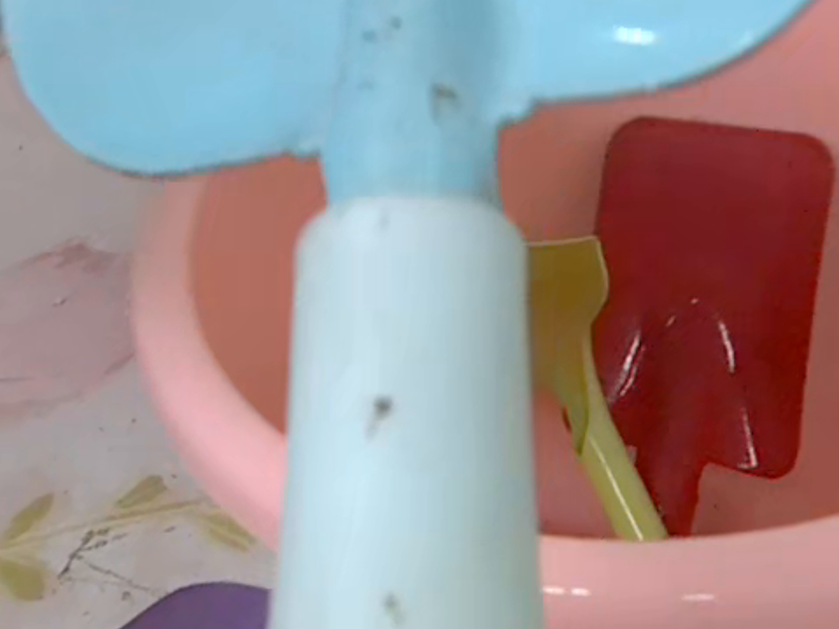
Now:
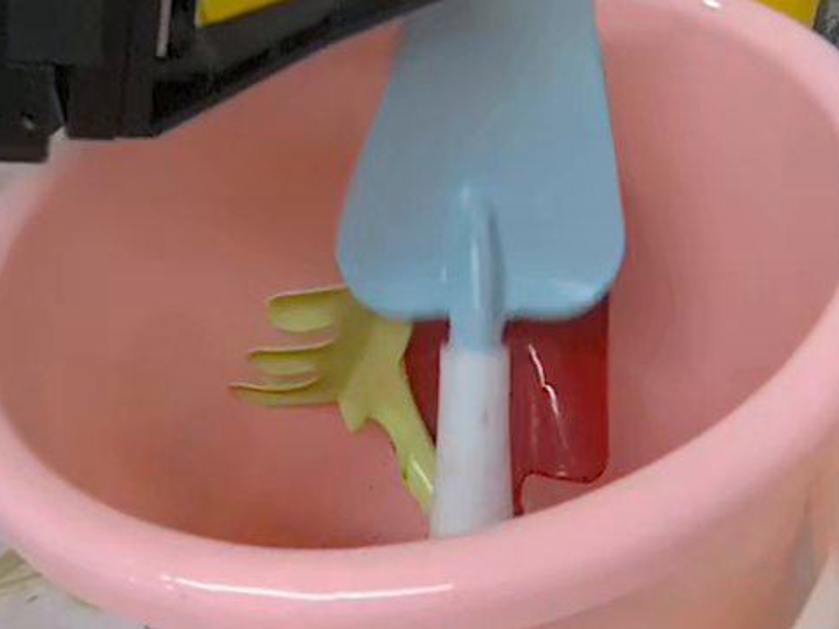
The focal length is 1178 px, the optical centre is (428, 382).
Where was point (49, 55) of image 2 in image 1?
moved
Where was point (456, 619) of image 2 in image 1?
out of view
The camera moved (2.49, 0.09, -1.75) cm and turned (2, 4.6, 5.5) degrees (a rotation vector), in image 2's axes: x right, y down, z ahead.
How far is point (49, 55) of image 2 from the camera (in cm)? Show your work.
Same point in image 1: it moved, so can't triangulate
Depth by eye ≈ 20.0 cm
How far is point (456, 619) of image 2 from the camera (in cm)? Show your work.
Same point in image 1: out of view, so can't triangulate
Depth by eye ≈ 18.8 cm
